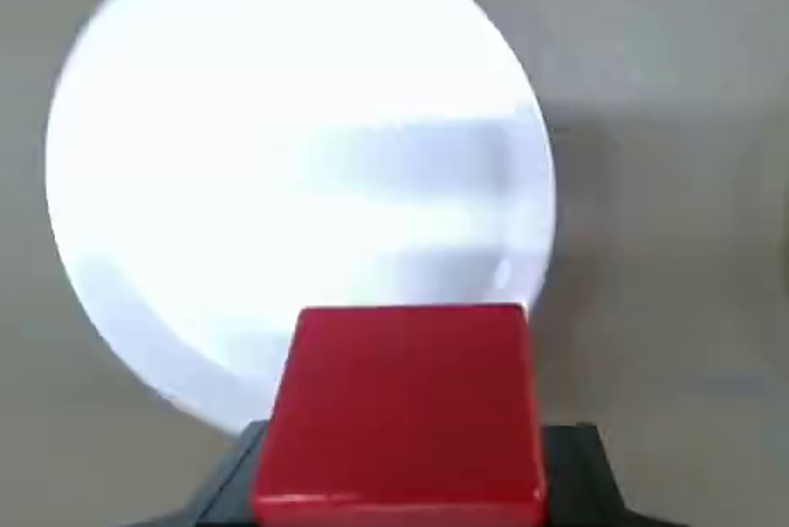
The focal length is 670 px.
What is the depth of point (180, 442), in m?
0.274
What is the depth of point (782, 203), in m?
0.238
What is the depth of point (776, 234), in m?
0.240
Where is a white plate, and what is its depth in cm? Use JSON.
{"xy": [294, 122], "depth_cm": 24.2}
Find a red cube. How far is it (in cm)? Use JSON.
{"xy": [400, 486], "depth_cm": 10.5}
